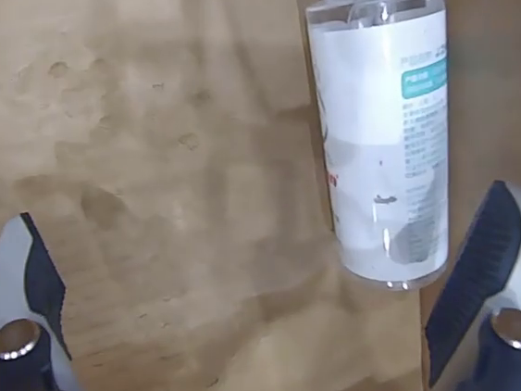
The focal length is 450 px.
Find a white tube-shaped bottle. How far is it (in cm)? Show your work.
Pixel: (378, 24)
Opposite edges: (310, 46), (445, 40)
Span in pixels = √((445 − 310)² + (46 − 40)²) = 135 px
True span ≈ 4.0 cm
Distance from the camera = focal length × true span ÷ span in pixels = 450 × 4.0 ÷ 135 = 13.3 cm
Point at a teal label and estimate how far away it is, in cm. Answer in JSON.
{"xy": [419, 81], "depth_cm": 12.9}
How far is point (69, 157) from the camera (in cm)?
14.9
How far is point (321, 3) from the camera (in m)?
0.133
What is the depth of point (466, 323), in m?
0.085
